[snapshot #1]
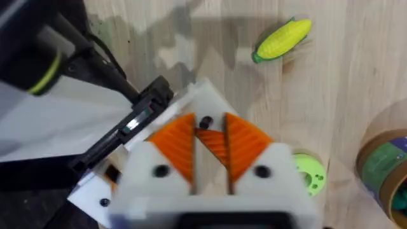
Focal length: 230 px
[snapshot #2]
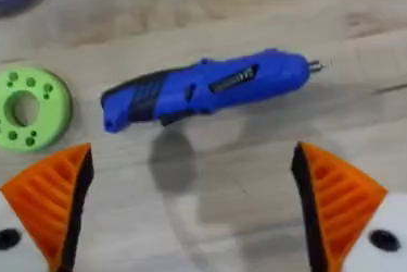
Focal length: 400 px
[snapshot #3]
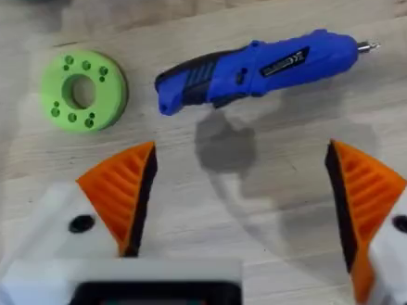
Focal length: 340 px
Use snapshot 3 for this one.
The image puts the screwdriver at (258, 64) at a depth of thirty centimetres.
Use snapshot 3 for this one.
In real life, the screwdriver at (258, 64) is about twenty centimetres long.
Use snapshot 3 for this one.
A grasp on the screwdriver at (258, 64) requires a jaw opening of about five centimetres.
